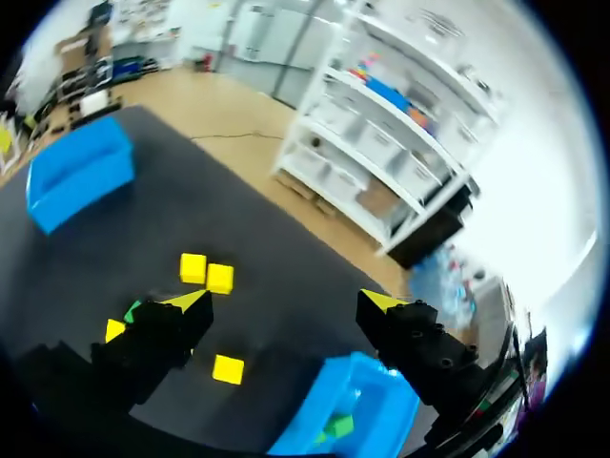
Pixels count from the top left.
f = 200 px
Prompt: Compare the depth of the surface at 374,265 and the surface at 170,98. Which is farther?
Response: The surface at 170,98

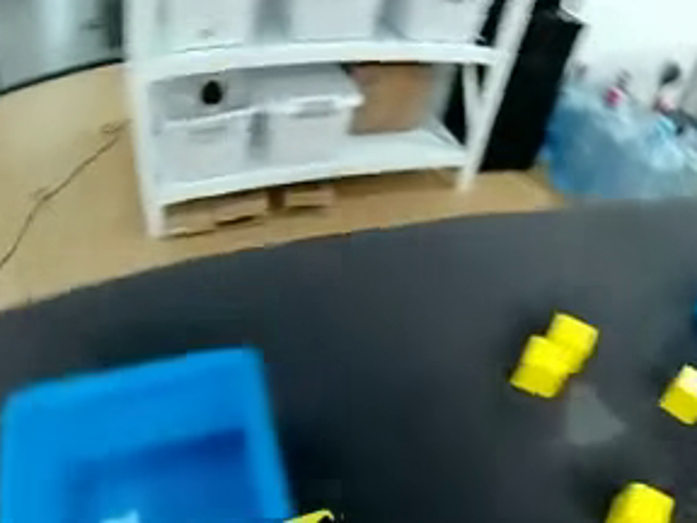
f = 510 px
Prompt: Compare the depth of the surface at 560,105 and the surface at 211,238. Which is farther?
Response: The surface at 560,105

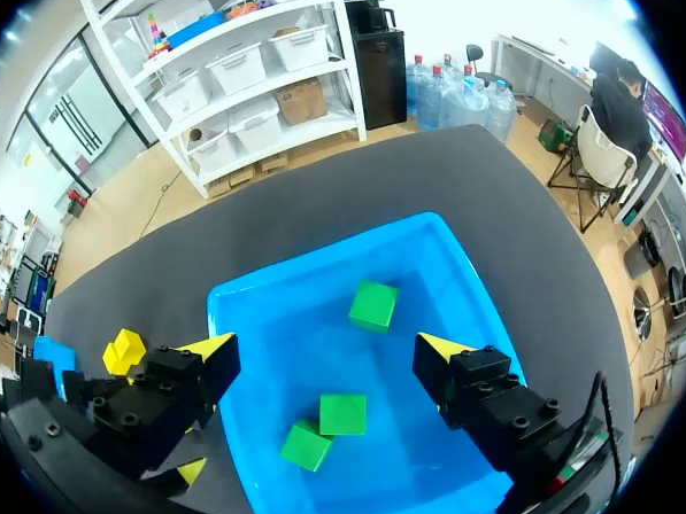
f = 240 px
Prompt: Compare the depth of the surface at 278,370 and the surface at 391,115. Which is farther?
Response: The surface at 391,115

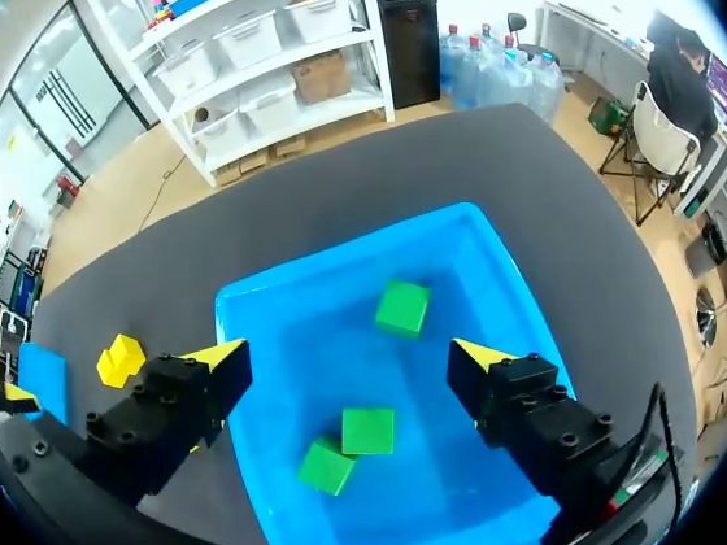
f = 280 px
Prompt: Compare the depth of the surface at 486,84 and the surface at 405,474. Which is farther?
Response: The surface at 486,84

